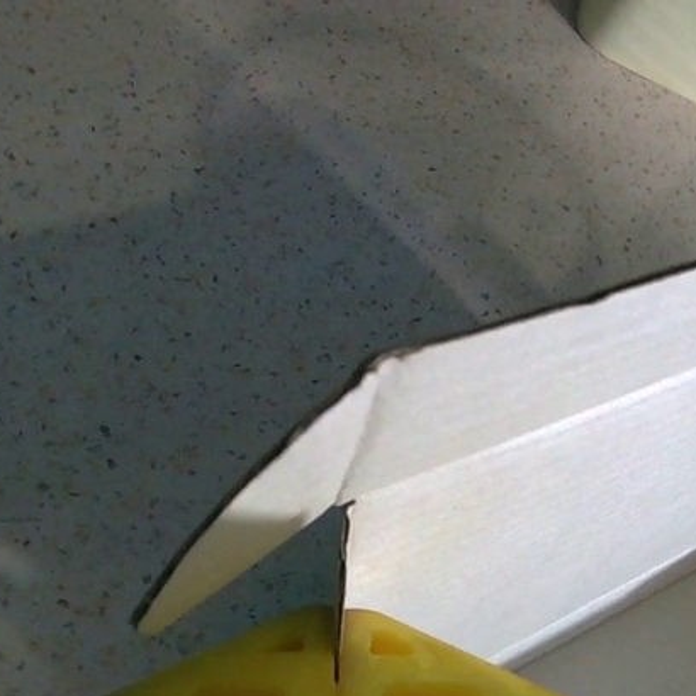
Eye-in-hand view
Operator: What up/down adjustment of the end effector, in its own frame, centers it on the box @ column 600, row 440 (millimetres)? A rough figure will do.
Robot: 19 mm up relative to the gripper axis.
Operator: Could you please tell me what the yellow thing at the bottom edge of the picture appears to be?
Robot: It appears to be part of the gripper, with yellow fingers that have openings in them.
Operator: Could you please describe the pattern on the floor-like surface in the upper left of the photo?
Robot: It is covered in small, scattered dark and brownish specks.
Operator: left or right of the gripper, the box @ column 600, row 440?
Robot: Right.
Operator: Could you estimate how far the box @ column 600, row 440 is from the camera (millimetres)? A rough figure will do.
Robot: Roughly 107 mm from the viewpoint.
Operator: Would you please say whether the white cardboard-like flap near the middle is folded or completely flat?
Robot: Folded, with visible creases.
